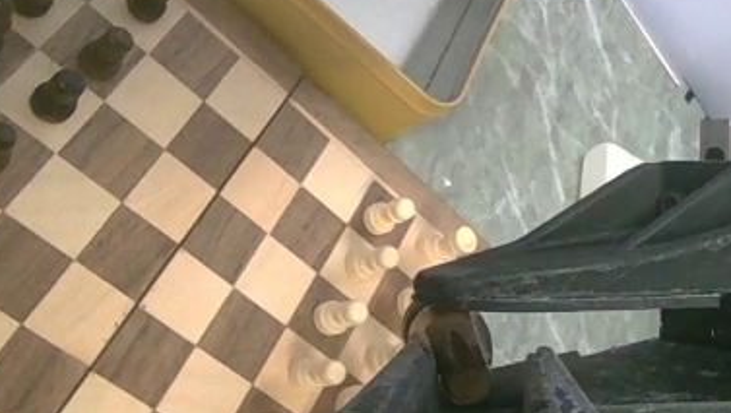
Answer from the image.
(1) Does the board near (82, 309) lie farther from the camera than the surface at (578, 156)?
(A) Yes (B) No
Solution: B
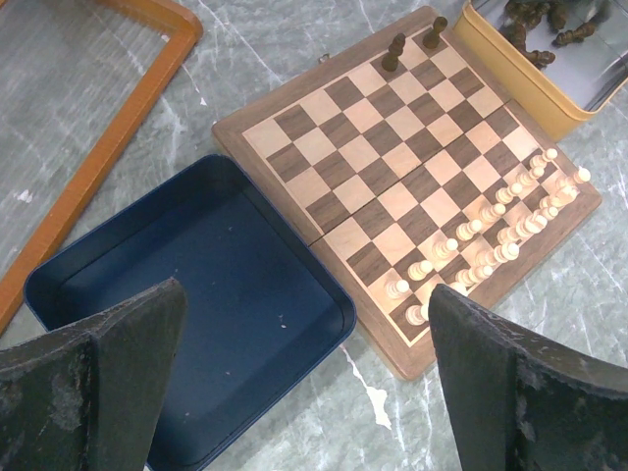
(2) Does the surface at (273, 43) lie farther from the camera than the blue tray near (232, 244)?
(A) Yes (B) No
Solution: A
